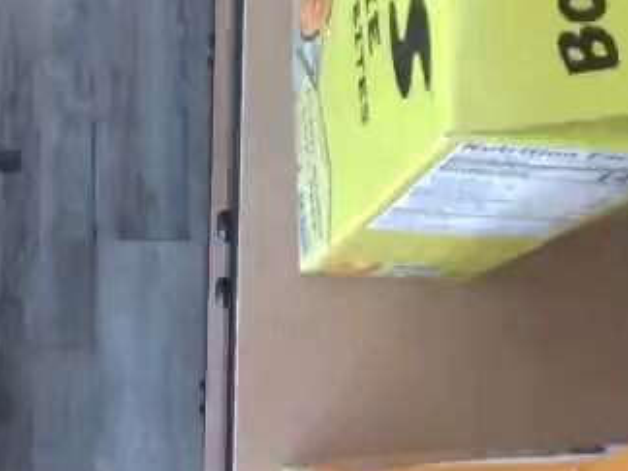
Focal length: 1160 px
how far away is the spot at <144, 458> from the camera in this shot
Report lengths in m.
Answer:
Maybe 1.015 metres.
I need the actual distance from the spot at <101, 452> to the spot at <55, 43>, not the on-screen one. Report lengths in m.
Answer:
Roughly 0.374 metres in a straight line.
Find the depth of the spot at <179, 258>. Report lengths in m.
Answer:
1.047 metres, roughly.
Find the distance between the spot at <119, 57> and the camera. Report lengths in m.
Answer:
1.079 metres, roughly.
Find the distance between the spot at <55, 43> and the camera. Report lengths in m.
Answer:
It's 1.076 metres away.
camera to the spot at <115, 398> distance pls
Report lengths in m.
Answer:
About 1.022 metres.
How far back from the lens is the spot at <101, 452> (m)?
Answer:
Depth: 1.014 metres.
